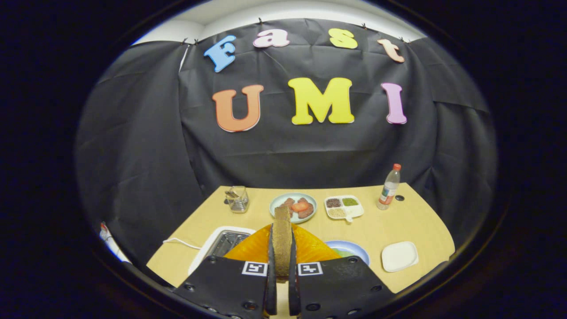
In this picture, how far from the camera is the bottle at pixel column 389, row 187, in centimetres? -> around 45.7 cm
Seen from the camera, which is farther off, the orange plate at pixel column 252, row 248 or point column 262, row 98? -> point column 262, row 98
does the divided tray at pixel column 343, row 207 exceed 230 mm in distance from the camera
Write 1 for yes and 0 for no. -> 1
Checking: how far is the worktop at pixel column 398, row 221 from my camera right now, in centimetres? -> around 39.6 cm
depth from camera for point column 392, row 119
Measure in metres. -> around 0.659 m
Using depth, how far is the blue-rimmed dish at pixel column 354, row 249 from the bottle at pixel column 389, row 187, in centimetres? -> around 30.9 cm
